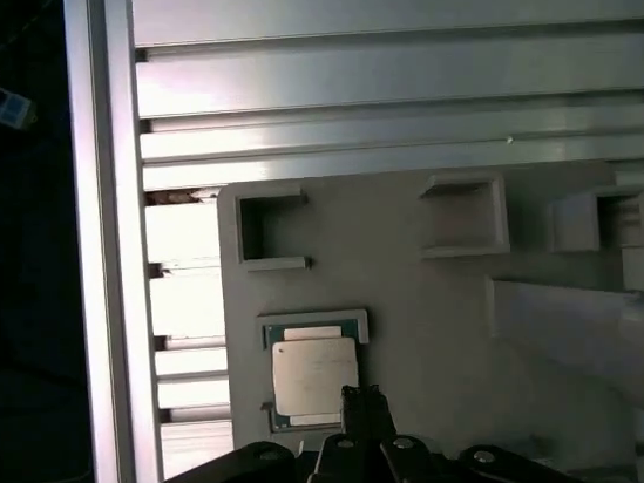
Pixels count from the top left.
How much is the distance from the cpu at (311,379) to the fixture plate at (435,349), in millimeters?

~69 mm

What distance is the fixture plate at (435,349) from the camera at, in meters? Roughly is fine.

~0.25 m

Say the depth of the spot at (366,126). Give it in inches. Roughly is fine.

~10 in

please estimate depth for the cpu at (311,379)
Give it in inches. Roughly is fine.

~9 in

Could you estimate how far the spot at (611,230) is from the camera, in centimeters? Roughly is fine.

~23 cm

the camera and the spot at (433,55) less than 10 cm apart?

no

